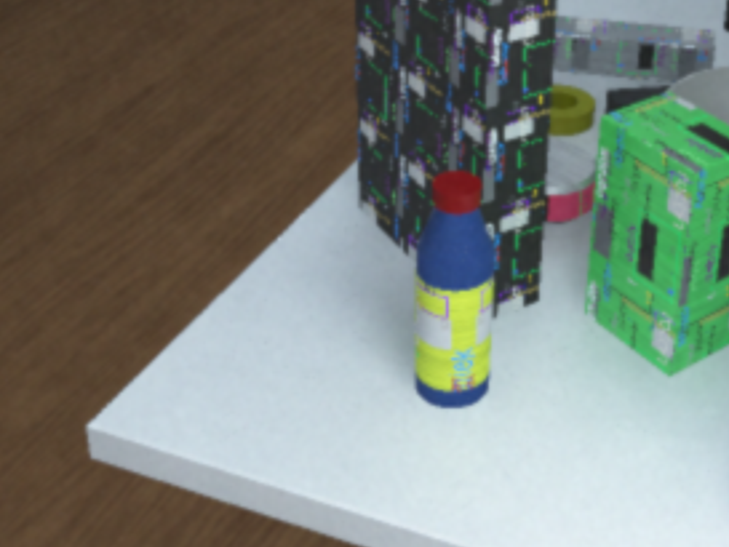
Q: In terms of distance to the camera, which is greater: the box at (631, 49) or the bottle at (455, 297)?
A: The box.
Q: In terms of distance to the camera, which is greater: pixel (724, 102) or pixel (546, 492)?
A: Pixel (724, 102).
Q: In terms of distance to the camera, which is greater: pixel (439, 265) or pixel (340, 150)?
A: Pixel (340, 150).
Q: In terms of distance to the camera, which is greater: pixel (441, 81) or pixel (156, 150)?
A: Pixel (156, 150).
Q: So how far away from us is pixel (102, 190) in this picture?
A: Roughly 2.655 metres.
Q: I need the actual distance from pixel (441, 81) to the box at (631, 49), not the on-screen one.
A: Roughly 0.412 metres.
